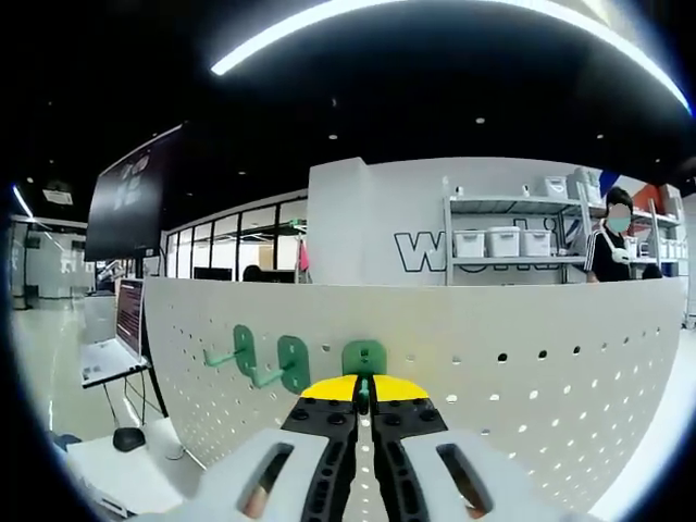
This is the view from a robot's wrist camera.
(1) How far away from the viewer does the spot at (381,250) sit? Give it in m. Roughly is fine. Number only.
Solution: 2.68
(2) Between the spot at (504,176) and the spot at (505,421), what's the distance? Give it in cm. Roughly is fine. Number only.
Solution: 292
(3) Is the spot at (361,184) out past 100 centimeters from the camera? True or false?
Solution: true
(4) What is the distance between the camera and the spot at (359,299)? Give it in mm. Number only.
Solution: 129
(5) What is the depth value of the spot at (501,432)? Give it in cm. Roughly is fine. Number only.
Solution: 9
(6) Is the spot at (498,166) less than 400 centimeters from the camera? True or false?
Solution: true
